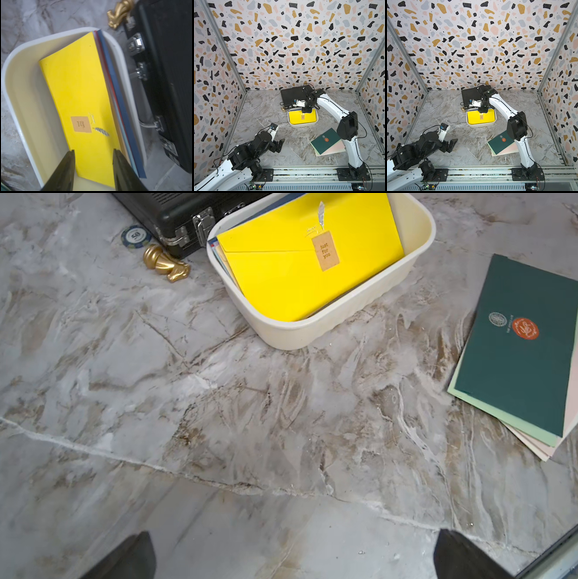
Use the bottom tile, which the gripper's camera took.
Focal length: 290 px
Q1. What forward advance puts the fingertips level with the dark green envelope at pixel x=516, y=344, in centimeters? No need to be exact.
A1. 26 cm

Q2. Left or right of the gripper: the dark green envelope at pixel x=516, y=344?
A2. right

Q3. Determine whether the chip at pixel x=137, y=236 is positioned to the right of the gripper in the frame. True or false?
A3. false

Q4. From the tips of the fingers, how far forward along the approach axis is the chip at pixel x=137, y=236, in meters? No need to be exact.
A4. 0.37 m

